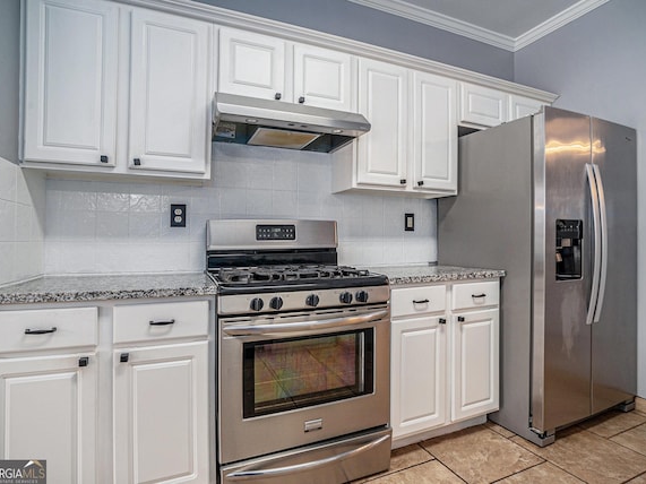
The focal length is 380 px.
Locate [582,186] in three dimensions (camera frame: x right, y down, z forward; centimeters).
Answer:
(151, -33, 213)

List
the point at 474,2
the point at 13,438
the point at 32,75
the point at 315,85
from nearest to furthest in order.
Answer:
the point at 13,438, the point at 32,75, the point at 315,85, the point at 474,2

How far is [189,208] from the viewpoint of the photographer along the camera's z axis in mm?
2173

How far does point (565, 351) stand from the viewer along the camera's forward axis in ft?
6.84

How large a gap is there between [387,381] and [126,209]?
1651 mm

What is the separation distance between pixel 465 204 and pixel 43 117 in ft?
7.77

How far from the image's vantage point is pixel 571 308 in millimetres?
2102

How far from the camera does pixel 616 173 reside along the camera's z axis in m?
2.29

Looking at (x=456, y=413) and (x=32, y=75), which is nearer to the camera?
(x=32, y=75)

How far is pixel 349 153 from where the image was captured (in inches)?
89.6

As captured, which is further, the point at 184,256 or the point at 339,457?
the point at 184,256

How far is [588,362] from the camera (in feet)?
7.11

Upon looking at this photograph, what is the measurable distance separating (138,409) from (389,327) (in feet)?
3.79

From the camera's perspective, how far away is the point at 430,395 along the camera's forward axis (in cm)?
205

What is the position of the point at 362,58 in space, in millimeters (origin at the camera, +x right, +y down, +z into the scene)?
(236, -1086, 2210)

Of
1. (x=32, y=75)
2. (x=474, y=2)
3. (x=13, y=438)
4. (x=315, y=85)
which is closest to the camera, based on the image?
(x=13, y=438)

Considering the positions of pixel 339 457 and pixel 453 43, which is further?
pixel 453 43

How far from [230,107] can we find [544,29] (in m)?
2.80

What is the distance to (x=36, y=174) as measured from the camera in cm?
184

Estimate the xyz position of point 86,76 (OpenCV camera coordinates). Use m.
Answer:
(-1.06, -0.75, 1.73)

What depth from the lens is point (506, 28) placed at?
310 centimetres

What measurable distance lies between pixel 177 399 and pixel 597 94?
3276 mm

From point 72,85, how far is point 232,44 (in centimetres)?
75
